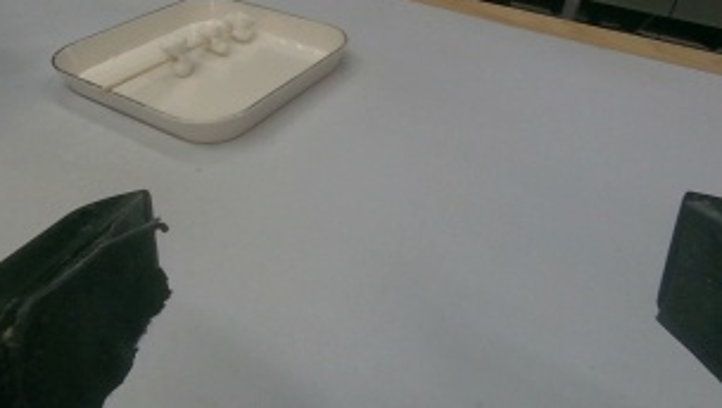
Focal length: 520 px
Work out how far the surface at (611,176) is from the camera's viewpoint.
A) 1.301 m B) 0.123 m C) 0.593 m D) 0.270 m
-> D
Need the closer of the surface at (395,167) and the surface at (357,404) to the camera.
A) the surface at (357,404) B) the surface at (395,167)
-> A
What is the distance between the camera and the surface at (200,364)?
A) 1.172 m B) 0.630 m C) 0.182 m D) 0.339 m
-> C
Relative to the camera, is the surface at (124,145) farther off than the surface at (564,321)?
A) No B) Yes
-> B
